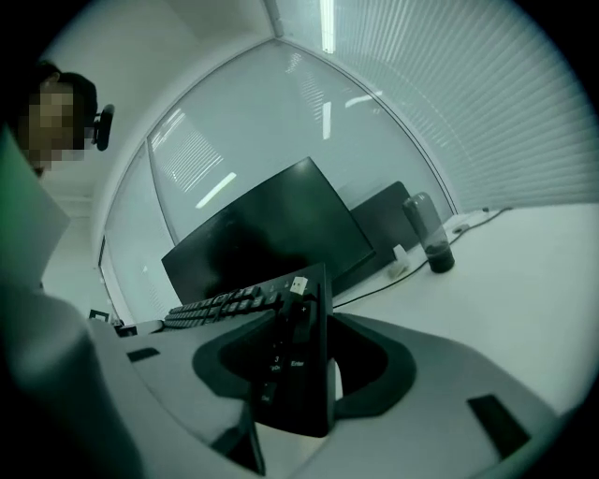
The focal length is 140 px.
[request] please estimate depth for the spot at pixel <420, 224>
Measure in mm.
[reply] The spot at pixel <420, 224> sits about 279 mm away.
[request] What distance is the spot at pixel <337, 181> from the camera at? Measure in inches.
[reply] Its depth is about 20.6 in.
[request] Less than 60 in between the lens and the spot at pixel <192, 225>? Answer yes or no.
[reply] yes
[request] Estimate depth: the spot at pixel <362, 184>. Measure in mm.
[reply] I'd estimate 512 mm.
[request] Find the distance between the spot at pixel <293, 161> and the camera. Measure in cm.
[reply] It's about 53.8 cm away.
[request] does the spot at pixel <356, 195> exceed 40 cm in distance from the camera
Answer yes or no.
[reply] yes
